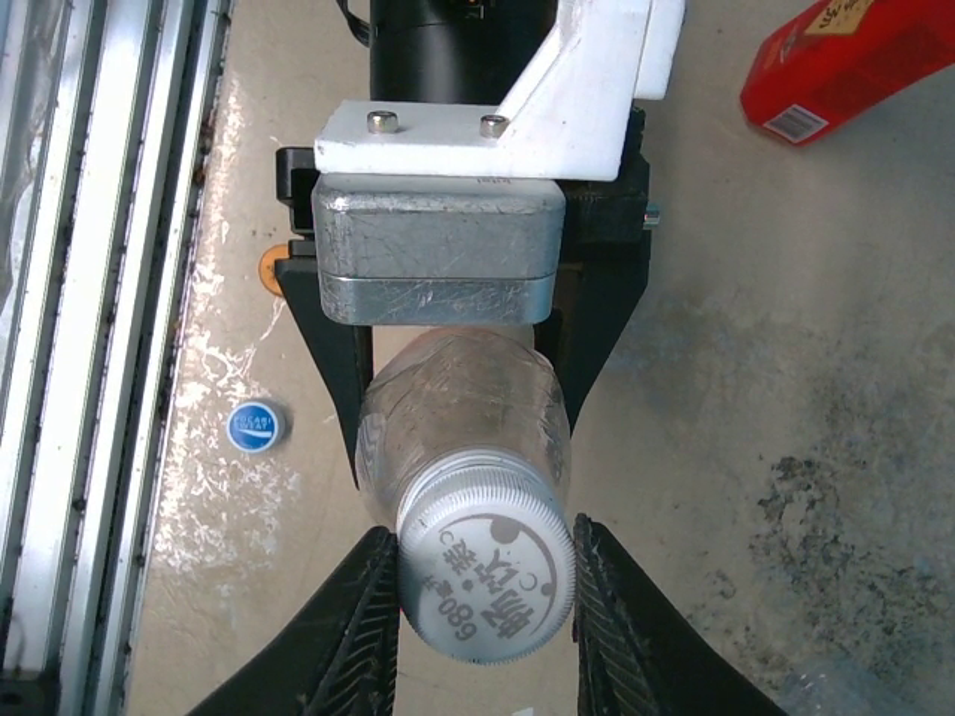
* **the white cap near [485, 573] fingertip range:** 0.3 cm
